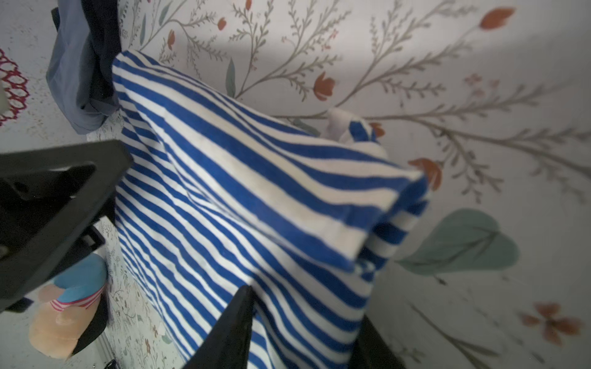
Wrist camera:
Alignment to the cloth located at column 83, row 95, two components please: lateral and vertical.
A) right by 10.6 inches and up by 2.4 inches
B) left by 10.6 inches and down by 2.4 inches
C) right by 10.6 inches and down by 2.4 inches
D) left by 10.6 inches and up by 2.4 inches
-> D) left by 10.6 inches and up by 2.4 inches
Distance from the jaw tips to the cloth located at column 83, row 95 along the approach axis?
A) 8.5 inches
B) 17.7 inches
-> A) 8.5 inches
